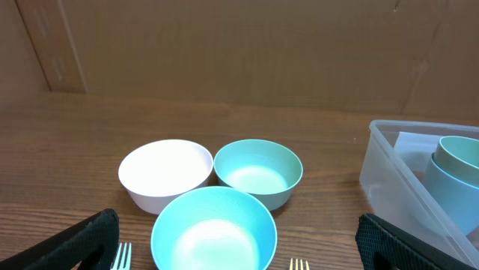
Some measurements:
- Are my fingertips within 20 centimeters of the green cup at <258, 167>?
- no
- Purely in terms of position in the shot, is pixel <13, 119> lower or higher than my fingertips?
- higher
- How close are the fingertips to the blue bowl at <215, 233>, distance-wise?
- 20.1 centimeters
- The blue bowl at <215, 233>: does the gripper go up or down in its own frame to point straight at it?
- down
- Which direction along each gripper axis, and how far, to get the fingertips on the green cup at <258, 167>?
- right by 2.9 centimeters, down by 14.3 centimeters, forward by 25.4 centimeters
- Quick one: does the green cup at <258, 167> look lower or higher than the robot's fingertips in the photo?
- higher
